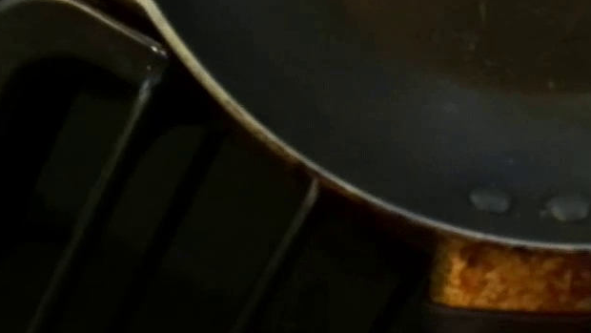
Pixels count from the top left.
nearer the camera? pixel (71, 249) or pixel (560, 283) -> Pixel (560, 283)
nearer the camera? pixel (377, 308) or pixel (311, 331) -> Pixel (311, 331)
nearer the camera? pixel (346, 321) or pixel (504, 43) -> Pixel (504, 43)
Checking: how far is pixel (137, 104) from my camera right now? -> 19.2 centimetres
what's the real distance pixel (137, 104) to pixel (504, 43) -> 9.9 centimetres
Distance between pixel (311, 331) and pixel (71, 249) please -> 9.2 centimetres
